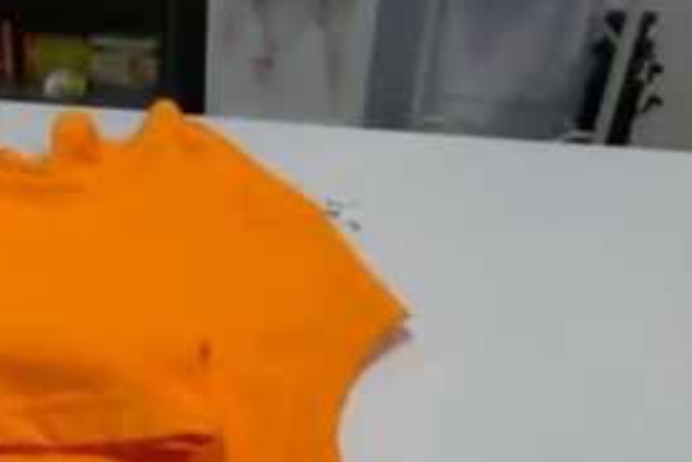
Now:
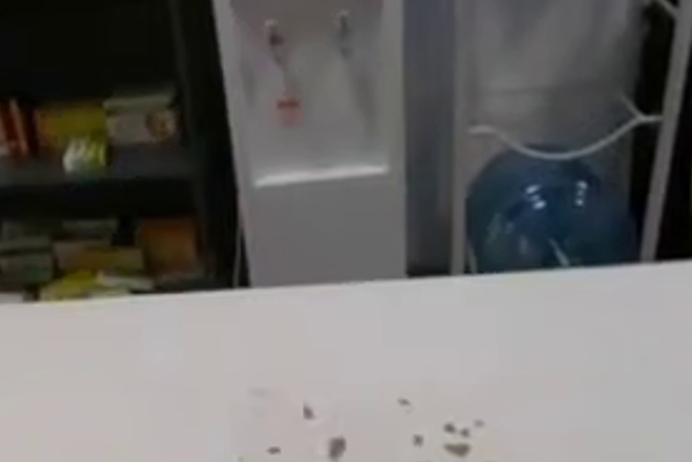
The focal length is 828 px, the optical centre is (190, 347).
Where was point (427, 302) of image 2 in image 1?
[334, 137]
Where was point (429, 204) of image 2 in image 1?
hidden
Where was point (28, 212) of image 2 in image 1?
hidden
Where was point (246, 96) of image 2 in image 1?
[225, 46]
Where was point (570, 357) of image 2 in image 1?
[434, 178]
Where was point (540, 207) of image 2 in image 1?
hidden
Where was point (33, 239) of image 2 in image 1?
hidden
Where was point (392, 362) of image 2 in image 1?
[295, 164]
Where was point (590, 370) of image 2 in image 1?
[447, 186]
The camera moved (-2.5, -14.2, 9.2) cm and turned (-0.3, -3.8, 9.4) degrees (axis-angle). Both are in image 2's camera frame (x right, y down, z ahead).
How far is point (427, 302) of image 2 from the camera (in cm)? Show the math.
In image 1: (334, 137)
Lens distortion: small
Without the rotation = (334, 137) rotated by (0.3, 3.8, -9.4) degrees = (354, 104)
Parallax in y = 104 - 302 = -198 px
Pixels from centre = 104 - 347 = -243 px
Depth = (focal length * move down - pixels from centre * move ahead) / parallax = (828 * (-14.2) - (-243) * 9.2) / (-198) = (-11757.6 - (-2235.6)) / (-198) = -9522 / (-198) = 48.1 cm
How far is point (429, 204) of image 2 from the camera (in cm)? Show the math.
In image 1: hidden, so can't triangulate
Depth: about 180.5 cm
